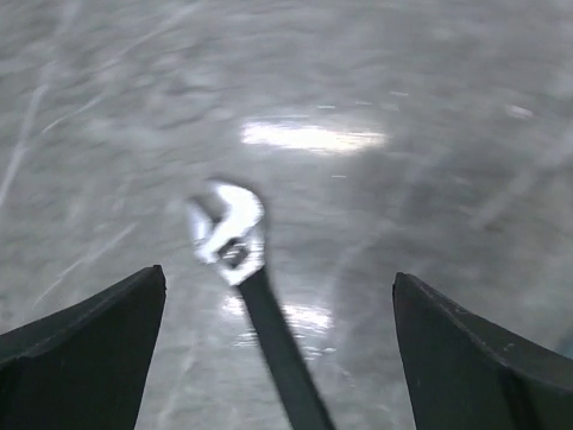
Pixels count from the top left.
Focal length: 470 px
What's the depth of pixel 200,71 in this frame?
27.9 cm.
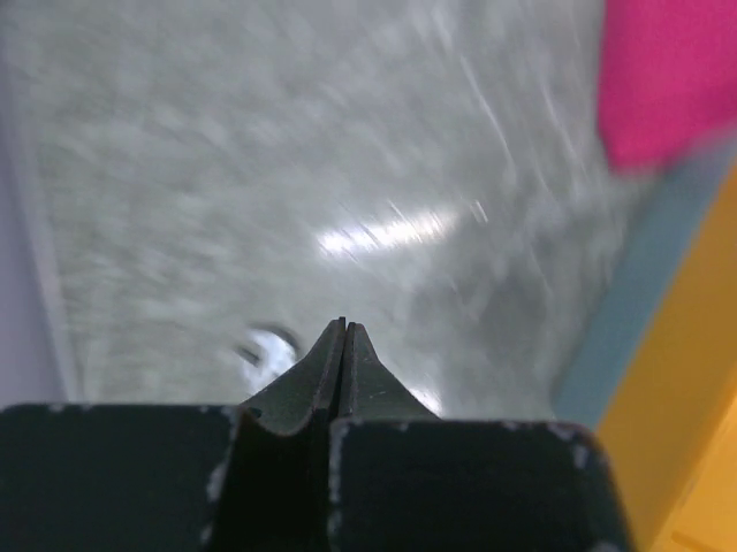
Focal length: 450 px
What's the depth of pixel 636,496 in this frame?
17.4 cm.
